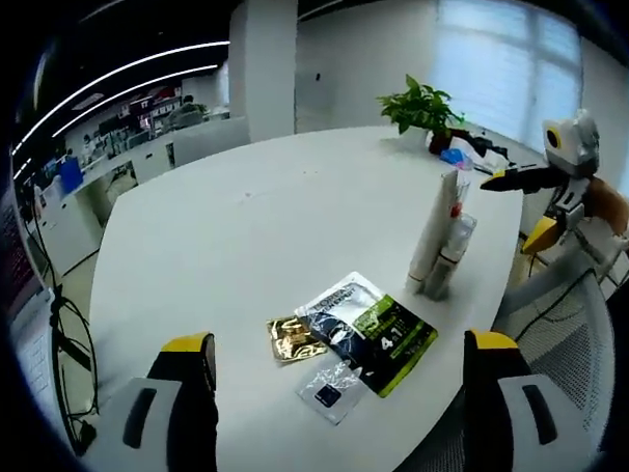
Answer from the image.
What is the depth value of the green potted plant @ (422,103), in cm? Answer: Roughly 78.0cm.
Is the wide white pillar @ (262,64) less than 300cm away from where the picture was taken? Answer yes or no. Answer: yes
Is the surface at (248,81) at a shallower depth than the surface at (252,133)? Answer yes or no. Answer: yes
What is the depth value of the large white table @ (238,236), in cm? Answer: The depth is 42.0cm.
